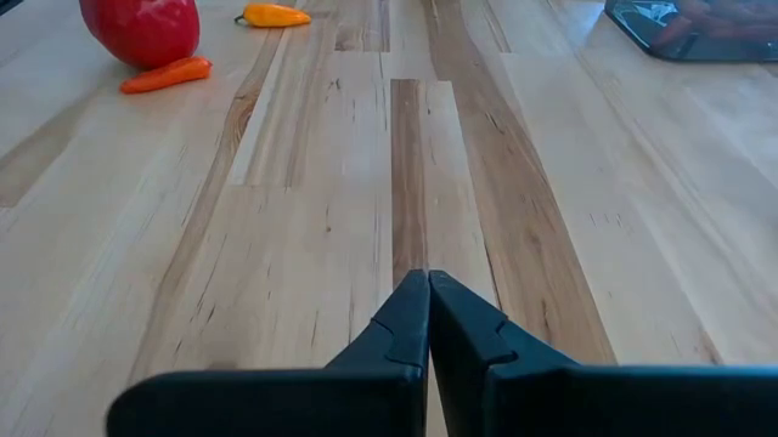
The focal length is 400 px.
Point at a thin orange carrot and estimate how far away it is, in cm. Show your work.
Location: (190, 68)
Opposite edges: (122, 85), (210, 64)
Size in pixels = √((210 - 122)² + (85 - 64)²) = 90 px
Real size ≈ 5.6 cm
Depth = focal length × real size / size in pixels = 400 × 5.6 / 90 = 24.9 cm
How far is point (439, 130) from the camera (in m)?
0.25
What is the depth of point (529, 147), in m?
0.24
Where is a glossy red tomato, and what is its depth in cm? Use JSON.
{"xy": [147, 29], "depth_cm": 23.9}
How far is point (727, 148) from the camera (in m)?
0.25
